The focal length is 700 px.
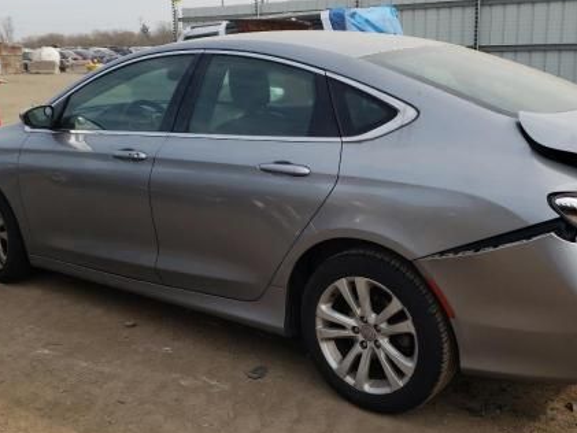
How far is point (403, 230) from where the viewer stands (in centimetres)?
271

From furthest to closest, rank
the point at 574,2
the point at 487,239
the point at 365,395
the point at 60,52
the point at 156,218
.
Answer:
the point at 60,52 > the point at 574,2 > the point at 156,218 > the point at 365,395 > the point at 487,239

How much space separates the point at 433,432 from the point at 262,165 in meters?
1.38

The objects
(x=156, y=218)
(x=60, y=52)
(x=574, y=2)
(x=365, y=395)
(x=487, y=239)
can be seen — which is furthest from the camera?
(x=60, y=52)

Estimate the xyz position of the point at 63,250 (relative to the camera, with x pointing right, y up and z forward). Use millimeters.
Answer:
(-1357, -202, 4262)

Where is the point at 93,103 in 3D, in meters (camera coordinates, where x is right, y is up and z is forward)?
(-1.15, 0.67, 4.16)

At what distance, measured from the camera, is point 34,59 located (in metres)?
51.6

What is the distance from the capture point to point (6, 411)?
3165 mm

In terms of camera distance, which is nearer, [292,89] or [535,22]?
[292,89]

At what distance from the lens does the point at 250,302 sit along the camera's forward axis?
11.0ft

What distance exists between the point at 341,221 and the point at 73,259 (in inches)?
80.5

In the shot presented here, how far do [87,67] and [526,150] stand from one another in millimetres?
52720

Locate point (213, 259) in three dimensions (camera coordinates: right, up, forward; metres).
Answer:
(-0.37, -0.21, 3.44)

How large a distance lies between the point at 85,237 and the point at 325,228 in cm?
176

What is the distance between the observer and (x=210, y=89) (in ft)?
11.8

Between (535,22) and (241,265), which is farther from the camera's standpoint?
(535,22)

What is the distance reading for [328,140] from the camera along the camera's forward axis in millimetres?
3026

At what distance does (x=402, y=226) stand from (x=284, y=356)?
1.23 meters

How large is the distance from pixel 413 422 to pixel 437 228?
2.92 ft

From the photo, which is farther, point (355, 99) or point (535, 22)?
point (535, 22)

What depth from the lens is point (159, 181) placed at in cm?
358

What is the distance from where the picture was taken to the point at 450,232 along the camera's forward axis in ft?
8.54

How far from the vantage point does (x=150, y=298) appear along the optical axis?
4.17 meters
